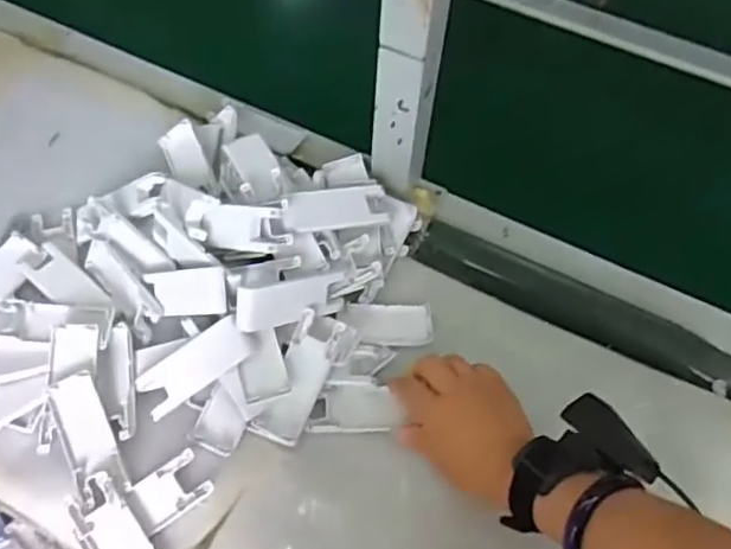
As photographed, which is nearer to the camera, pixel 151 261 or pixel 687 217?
pixel 151 261

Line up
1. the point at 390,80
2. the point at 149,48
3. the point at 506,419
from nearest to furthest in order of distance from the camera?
the point at 506,419
the point at 390,80
the point at 149,48

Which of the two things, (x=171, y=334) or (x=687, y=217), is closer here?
(x=171, y=334)

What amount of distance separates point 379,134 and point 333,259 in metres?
0.125

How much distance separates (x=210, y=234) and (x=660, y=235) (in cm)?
72.2

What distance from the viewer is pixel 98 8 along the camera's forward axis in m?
0.894

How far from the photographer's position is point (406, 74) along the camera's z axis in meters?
0.557

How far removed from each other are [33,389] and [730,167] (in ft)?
2.837

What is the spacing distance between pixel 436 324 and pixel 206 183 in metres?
0.248

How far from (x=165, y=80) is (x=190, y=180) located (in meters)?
0.172

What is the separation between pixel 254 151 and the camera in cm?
64.8

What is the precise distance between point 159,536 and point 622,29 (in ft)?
2.528

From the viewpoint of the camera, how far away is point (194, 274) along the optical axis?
577mm

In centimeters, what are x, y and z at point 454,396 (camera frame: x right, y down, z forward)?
(6.6, 9.2, 52.5)

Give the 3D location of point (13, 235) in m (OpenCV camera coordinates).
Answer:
(-0.329, -0.037, 0.630)

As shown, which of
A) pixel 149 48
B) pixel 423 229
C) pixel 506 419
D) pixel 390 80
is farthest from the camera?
pixel 149 48

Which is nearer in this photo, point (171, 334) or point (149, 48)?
point (171, 334)

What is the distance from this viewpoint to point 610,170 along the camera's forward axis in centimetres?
105.8

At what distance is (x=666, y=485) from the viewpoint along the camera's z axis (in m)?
0.446

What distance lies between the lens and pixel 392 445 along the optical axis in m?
0.568

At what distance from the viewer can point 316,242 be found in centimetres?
60.6

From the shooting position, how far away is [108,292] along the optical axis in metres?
0.624

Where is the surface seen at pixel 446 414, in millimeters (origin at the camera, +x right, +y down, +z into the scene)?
(59, 104, 517)
